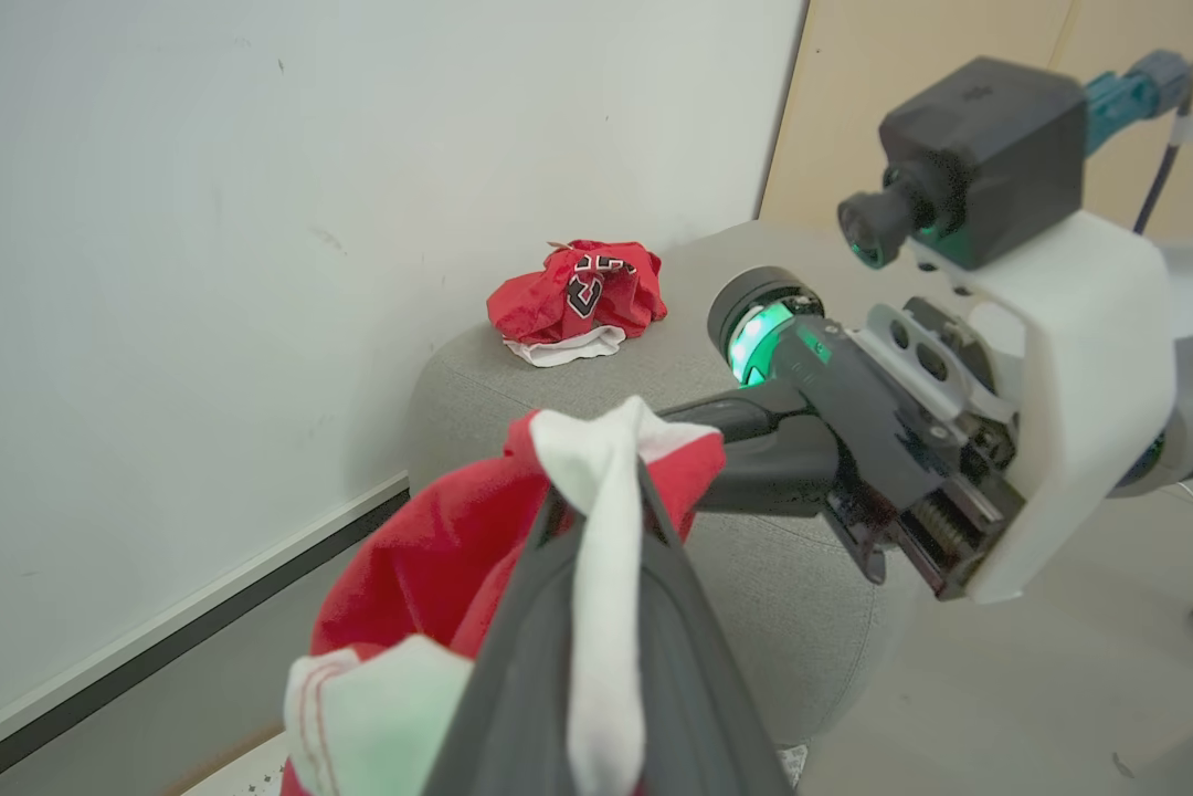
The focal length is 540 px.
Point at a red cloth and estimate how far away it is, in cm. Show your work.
Pixel: (593, 285)
Edges: (572, 241), (578, 334)
Size in pixels = sqrt((578 - 572)^2 + (334 - 241)^2) = 93 px
True size ≈ 9.8 cm
Depth = focal length * true size / size in pixels = 540 * 9.8 / 93 = 56.9 cm
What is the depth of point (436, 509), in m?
0.102
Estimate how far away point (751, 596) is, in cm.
44.9
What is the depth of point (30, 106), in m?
0.369
